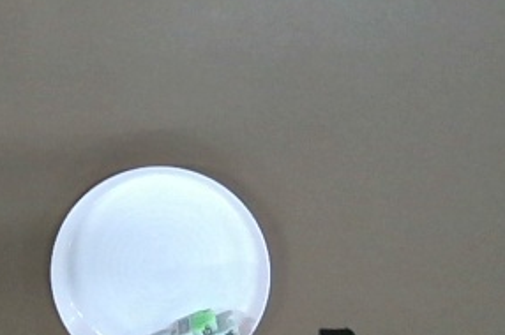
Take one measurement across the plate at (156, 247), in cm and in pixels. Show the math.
Real span ≈ 18.3 cm
Opposite edges: (52, 274), (269, 274)
Span in the image = 269 - 52 = 217 px
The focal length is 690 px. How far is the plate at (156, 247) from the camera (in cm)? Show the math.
Depth = focal length × real span / span in the image = 690 × 18.3 / 217 = 58.2 cm
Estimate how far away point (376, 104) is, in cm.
57.6
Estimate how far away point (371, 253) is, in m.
0.584
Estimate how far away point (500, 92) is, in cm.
57.3
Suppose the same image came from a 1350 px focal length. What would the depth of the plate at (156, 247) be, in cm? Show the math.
Depth = focal length × real span / span in the image = 1350 × 18.3 / 217 = 113.8 cm
